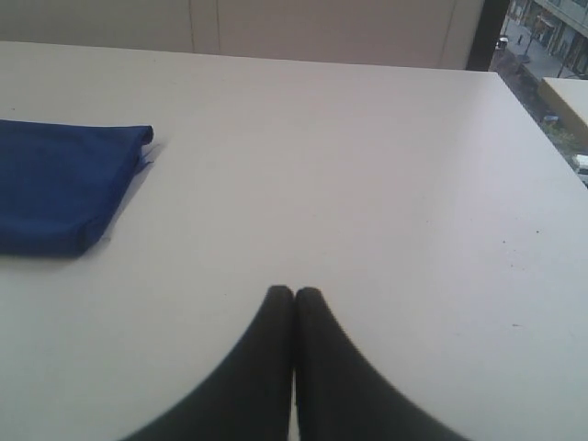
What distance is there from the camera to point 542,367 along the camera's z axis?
0.281 meters

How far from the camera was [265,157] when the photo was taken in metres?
0.472

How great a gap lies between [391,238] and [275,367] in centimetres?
30.8

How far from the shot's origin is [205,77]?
0.639m

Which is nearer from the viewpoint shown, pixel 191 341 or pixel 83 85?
pixel 191 341

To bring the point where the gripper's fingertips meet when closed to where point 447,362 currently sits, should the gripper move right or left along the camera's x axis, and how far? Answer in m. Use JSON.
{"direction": "right", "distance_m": 0.097}

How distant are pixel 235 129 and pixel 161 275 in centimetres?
23.3

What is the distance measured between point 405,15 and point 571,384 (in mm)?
702

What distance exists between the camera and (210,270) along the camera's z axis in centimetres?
34.1

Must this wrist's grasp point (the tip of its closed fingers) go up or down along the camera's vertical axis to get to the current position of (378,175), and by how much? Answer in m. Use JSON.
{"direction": "up", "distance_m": 0.057}

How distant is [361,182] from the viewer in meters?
0.439

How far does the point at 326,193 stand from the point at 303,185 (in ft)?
0.082

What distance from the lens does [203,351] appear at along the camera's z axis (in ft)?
0.933

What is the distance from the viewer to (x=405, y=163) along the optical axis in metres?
0.470

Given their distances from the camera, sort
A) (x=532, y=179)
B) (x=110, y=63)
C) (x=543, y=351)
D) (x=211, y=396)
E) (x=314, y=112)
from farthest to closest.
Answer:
(x=110, y=63), (x=314, y=112), (x=532, y=179), (x=543, y=351), (x=211, y=396)

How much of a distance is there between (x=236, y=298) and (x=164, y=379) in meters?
0.072

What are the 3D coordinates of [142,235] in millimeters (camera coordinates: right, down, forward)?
(-122, 29, 370)

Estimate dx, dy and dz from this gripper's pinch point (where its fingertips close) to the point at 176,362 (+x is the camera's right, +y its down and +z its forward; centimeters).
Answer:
(-7.0, 6.7, 15.7)

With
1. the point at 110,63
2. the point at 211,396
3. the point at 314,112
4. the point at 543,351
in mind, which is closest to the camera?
the point at 211,396

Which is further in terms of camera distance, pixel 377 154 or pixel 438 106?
pixel 438 106

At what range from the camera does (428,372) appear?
10.87 inches

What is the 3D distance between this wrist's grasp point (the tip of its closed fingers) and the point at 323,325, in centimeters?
2.7

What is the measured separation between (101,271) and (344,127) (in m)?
0.311

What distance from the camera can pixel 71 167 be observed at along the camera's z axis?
16.98 inches

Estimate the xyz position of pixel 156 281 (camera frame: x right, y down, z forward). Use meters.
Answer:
(-0.099, 0.059, 0.330)

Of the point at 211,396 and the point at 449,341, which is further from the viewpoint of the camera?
the point at 449,341

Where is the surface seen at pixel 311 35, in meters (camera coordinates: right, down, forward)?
(0.035, -0.302, 0.836)
